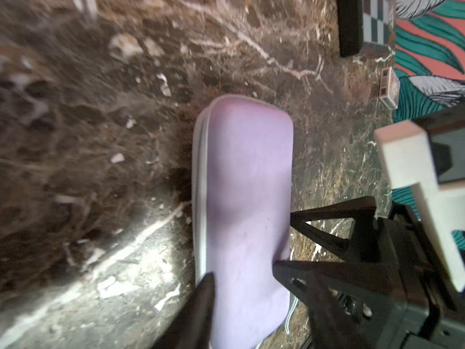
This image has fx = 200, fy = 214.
Q: What's the along-axis gap between the gripper tips and the checkered board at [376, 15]? Reply in plain English.
A: Around 12.4 in to go.
Q: The checkered board, left or right of the fingertips, and how much? Reply in plain English.
A: Looks like 7.4 in to the right.
Q: Looking at this wrist-camera photo, should the end effector go up or down to be pointed right at the checkered board? Reply in plain English.
A: Up, in its own frame.
